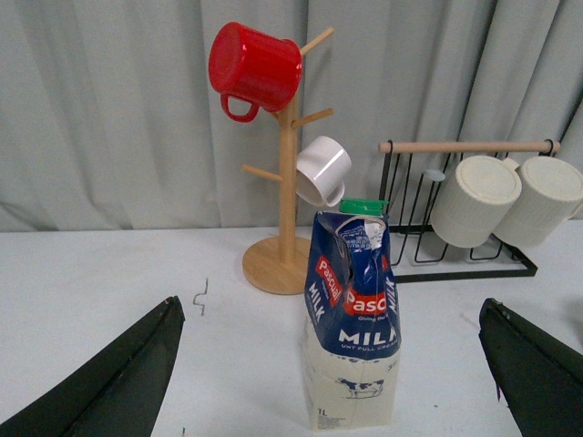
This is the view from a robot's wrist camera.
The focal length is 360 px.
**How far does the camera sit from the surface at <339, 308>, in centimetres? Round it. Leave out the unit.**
25

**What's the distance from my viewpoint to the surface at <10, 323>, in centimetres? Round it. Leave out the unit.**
42

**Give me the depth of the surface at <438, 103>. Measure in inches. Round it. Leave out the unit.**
20

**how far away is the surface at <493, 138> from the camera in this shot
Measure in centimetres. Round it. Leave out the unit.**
53

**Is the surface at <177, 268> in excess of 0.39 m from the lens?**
Yep

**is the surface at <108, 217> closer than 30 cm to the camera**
Nope

